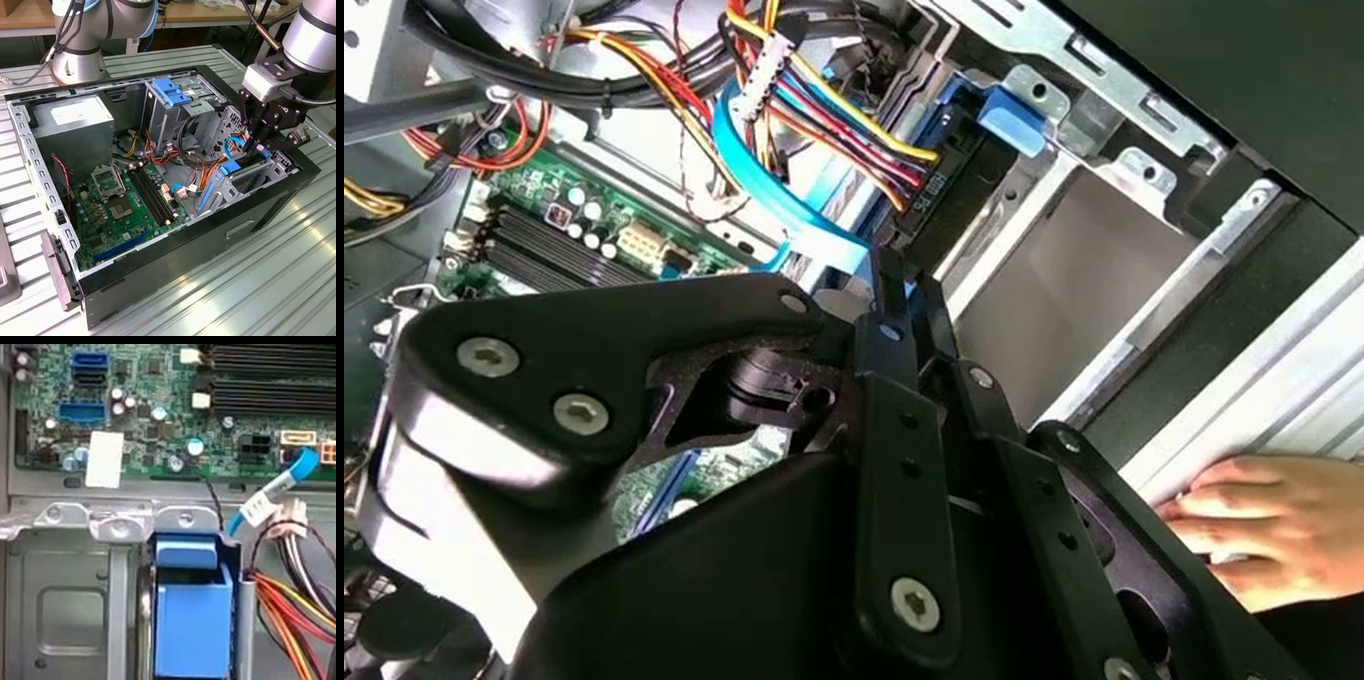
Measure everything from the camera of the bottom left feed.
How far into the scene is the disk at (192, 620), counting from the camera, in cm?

17.3 centimeters

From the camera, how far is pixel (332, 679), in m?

0.277 meters

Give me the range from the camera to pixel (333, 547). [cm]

32.5 centimeters

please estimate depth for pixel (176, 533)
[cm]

17.3 centimeters

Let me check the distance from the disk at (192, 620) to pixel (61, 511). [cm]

4.7 centimeters

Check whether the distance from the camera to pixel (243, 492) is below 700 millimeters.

yes

